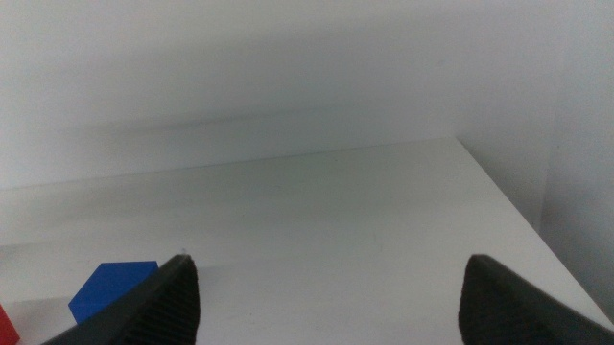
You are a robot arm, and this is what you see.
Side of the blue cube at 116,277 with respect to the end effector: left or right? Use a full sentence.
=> Aligning the TCP with the blue cube at 116,277 requires a shift to the left.
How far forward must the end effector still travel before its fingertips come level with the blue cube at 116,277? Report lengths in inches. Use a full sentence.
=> The forward distance from the fingertips along the tool axis to the blue cube at 116,277 is 7.8 in.
